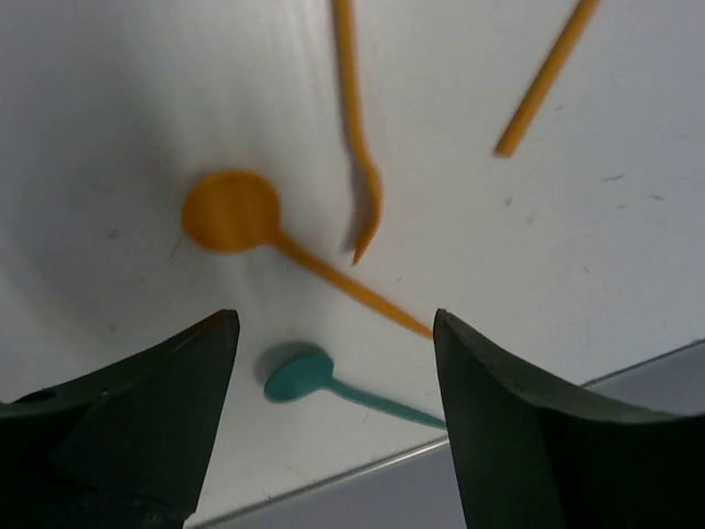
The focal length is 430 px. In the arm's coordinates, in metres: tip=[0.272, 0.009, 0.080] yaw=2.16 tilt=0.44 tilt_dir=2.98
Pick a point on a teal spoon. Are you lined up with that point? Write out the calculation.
Teal spoon: pixel (306, 374)
Where the gripper would land: (295, 228)
Gap right in the picture ≈ -0.001 m
Gap up in the picture ≈ -0.088 m
Picture right, in the arm's axes = (cos(yaw), sin(yaw)) = (cos(2.16), sin(2.16)) = (-0.556, 0.831)
Picture up, in the arm's axes = (-sin(yaw), cos(yaw)) = (-0.831, -0.556)
Move = gap right · picture right + gap up · picture up = -0.001 · (-0.556, 0.831) + (-0.088) · (-0.831, -0.556) = (0.074, 0.048) m
Target = tip + move = (0.272, 0.009) + (0.074, 0.048) = (0.346, 0.057) m
Length of the move = √(0.074² + 0.048²) = 0.088 m
Lined up (within 0.02 m)? 0.088 ≥ 0.02, so no
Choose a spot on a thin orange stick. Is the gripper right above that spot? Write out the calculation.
Thin orange stick: pixel (544, 79)
Where the gripper would land: (295, 228)
Gap right in the picture ≈ 0.123 m
Gap up in the picture ≈ 0.062 m
Picture right, in the arm's axes = (cos(yaw), sin(yaw)) = (cos(2.16), sin(2.16)) = (-0.556, 0.831)
Picture up, in the arm's axes = (-sin(yaw), cos(yaw)) = (-0.831, -0.556)
Move = gap right · picture right + gap up · picture up = 0.123 · (-0.556, 0.831) + 0.062 · (-0.831, -0.556) = (-0.120, 0.068) m
Target = tip + move = (0.272, 0.009) + (-0.120, 0.068) = (0.152, 0.077) m
Length of the move = √((-0.120)² + 0.068²) = 0.138 m
Lined up (within 0.02 m)? 0.138 ≥ 0.02, so no
